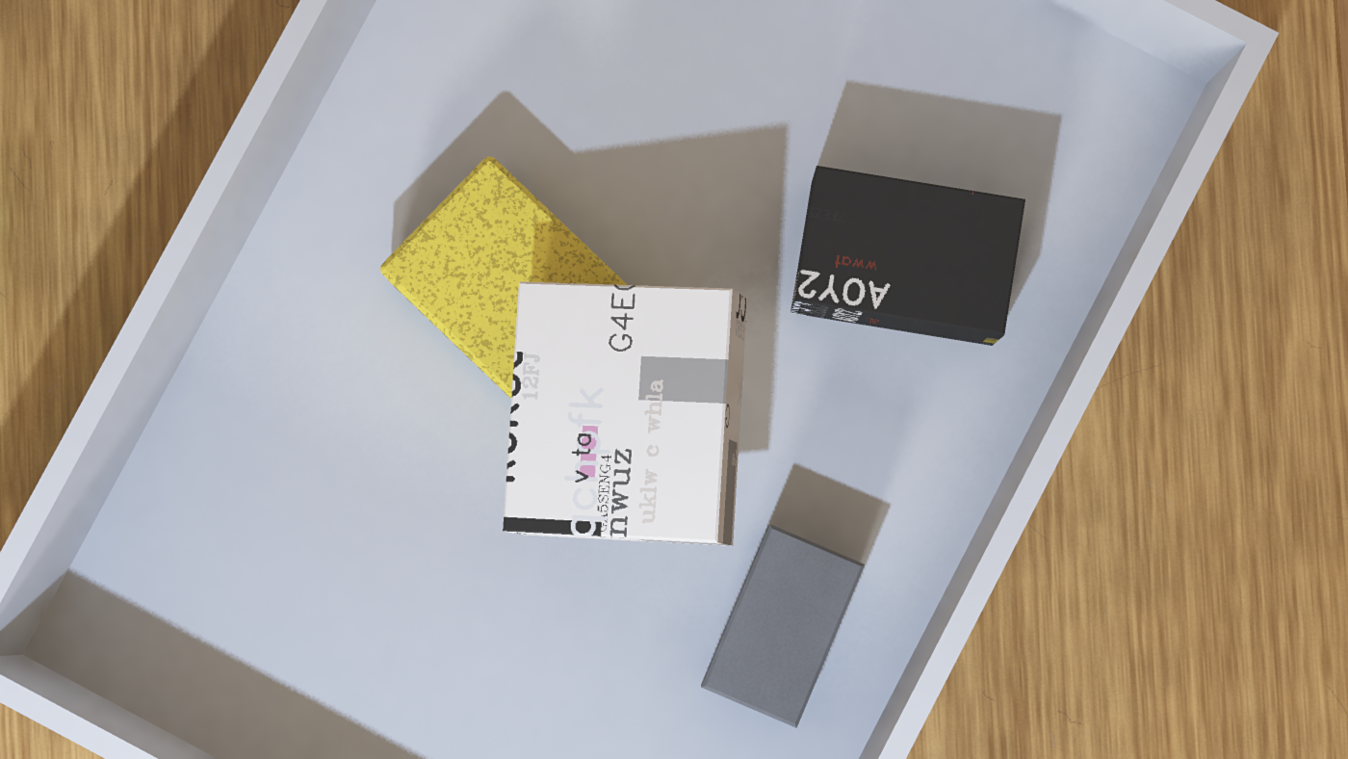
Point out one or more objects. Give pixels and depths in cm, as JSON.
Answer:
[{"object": "box", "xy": [626, 412], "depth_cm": 92.1}]

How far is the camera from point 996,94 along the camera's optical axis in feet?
3.279

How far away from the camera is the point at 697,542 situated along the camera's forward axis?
3.032ft

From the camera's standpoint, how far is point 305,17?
3.052 feet

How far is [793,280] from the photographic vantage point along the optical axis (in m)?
0.994

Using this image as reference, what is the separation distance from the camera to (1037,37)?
1001 mm

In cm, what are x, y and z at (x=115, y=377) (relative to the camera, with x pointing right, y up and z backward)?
(-18.8, 0.1, -92.0)

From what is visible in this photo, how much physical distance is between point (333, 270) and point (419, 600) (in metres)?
0.124

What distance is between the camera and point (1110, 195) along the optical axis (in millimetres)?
996

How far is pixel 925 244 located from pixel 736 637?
0.152 m

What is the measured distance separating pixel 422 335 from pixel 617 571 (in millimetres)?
111

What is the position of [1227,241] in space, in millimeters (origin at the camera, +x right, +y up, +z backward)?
(202, 50, -998)

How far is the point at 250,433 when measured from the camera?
3.251ft

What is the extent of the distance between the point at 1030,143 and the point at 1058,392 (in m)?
0.104

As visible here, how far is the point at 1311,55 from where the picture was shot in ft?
3.291
